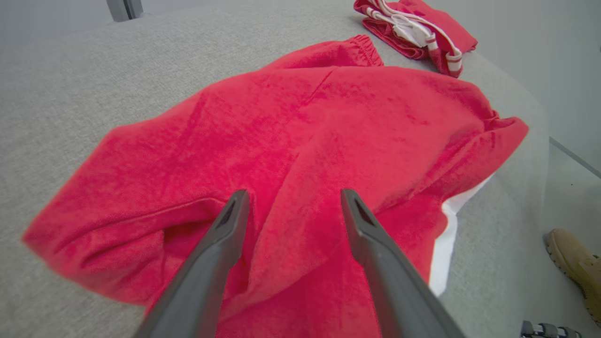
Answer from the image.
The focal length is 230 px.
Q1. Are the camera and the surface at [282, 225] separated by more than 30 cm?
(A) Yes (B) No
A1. (B) No

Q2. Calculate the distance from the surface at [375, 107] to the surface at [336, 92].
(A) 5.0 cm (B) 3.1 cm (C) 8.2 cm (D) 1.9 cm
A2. (B) 3.1 cm

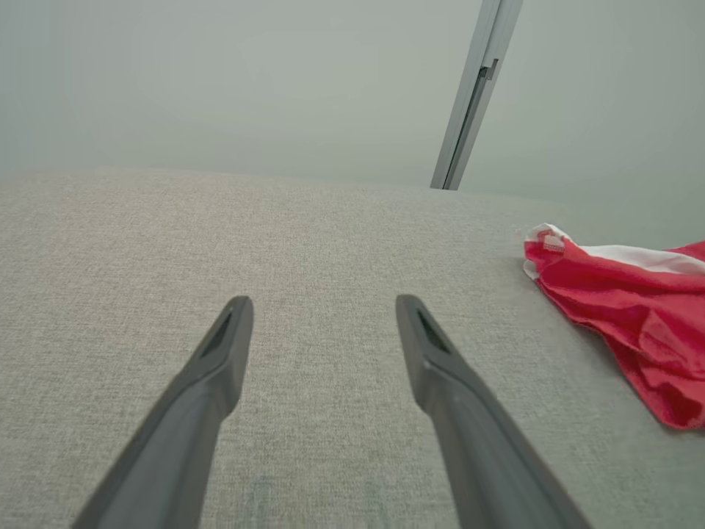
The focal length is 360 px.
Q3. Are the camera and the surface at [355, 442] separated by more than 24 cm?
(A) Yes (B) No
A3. (B) No

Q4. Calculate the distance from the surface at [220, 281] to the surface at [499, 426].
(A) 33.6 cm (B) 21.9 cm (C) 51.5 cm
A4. (B) 21.9 cm

